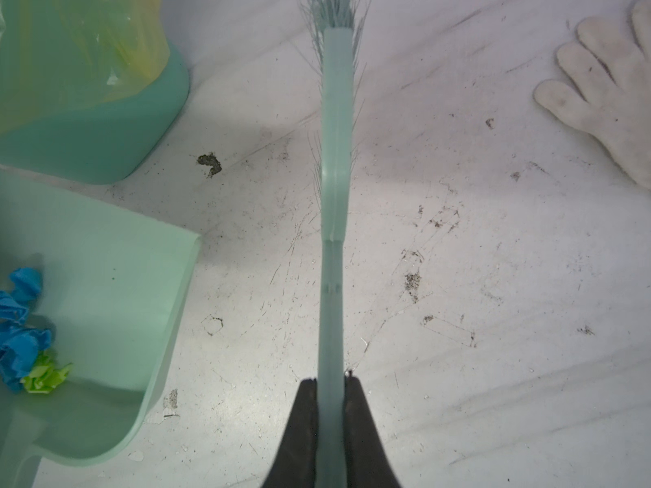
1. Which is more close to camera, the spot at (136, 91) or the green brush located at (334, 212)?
The green brush located at (334, 212)
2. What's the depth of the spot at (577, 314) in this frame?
Approx. 0.251 meters
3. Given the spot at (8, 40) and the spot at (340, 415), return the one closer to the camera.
The spot at (340, 415)
